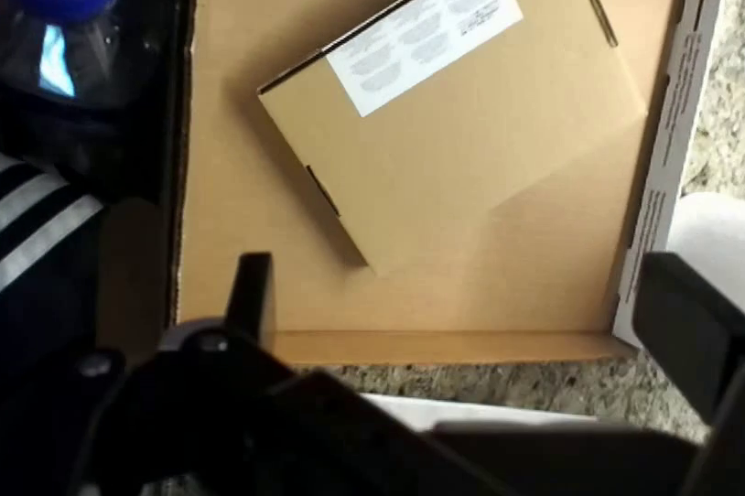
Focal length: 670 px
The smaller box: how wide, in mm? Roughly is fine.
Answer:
Measured across, the smaller box comes to 220 millimetres.
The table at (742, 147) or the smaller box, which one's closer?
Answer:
Of the smaller box and the table, the lower depth value goes to the smaller box.
